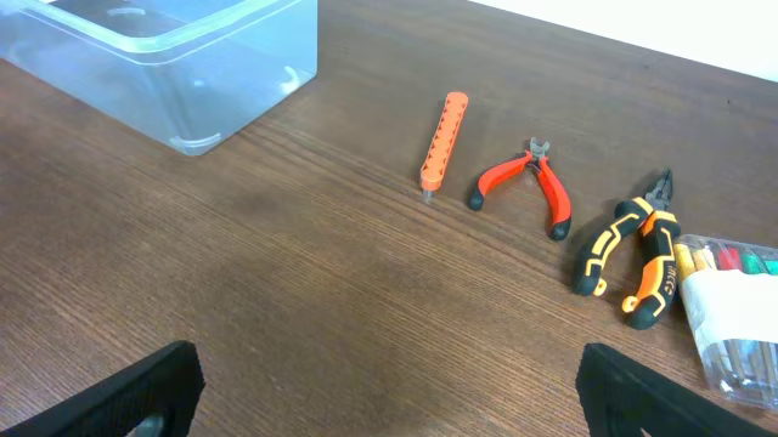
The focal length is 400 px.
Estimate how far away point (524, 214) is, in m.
0.297
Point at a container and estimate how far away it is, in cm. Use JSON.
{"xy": [182, 66], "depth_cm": 25.9}
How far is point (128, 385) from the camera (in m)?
0.070
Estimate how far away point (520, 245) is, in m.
0.277
